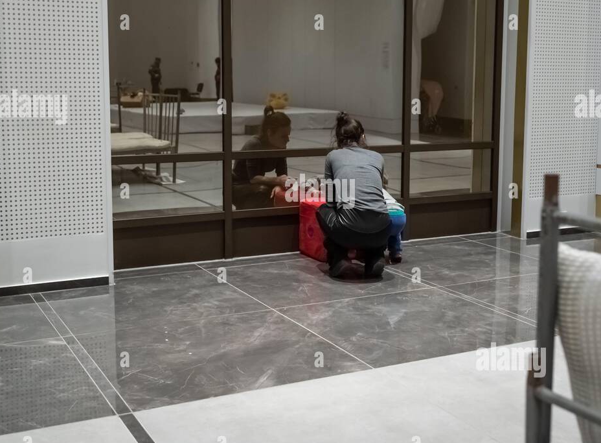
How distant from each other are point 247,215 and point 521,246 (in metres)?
2.67

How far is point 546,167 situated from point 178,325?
4.44m

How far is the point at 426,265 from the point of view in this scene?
737cm

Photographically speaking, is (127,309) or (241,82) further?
(241,82)

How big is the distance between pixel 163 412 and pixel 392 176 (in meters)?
4.47

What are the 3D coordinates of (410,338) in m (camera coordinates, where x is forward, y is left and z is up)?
(5.42, -0.71, -0.74)

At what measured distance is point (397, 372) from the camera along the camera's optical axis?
4809 mm

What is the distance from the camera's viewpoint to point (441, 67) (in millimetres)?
8307

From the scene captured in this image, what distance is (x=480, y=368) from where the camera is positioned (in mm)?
4880

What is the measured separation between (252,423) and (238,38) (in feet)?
13.5

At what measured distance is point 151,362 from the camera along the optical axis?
5006 millimetres

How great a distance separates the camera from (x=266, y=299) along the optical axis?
630 centimetres

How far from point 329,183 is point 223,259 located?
135cm

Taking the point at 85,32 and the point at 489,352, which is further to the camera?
the point at 85,32

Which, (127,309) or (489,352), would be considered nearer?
(489,352)

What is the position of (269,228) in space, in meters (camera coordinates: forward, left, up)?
(7.71, 0.28, -0.06)

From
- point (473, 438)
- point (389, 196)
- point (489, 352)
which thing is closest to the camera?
point (473, 438)

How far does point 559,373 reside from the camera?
480 centimetres

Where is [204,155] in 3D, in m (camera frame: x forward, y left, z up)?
(7.32, 0.82, 0.56)

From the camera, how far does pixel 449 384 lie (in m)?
4.63

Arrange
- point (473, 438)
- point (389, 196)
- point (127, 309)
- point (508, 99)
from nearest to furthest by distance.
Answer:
point (473, 438), point (127, 309), point (389, 196), point (508, 99)

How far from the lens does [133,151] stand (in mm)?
7049

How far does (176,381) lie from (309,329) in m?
1.19
